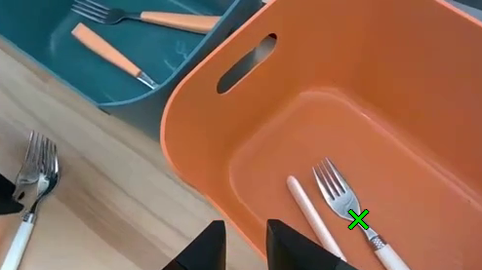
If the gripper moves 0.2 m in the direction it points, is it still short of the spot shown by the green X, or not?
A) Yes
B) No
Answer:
B
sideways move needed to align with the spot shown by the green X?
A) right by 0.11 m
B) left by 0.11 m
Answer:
A
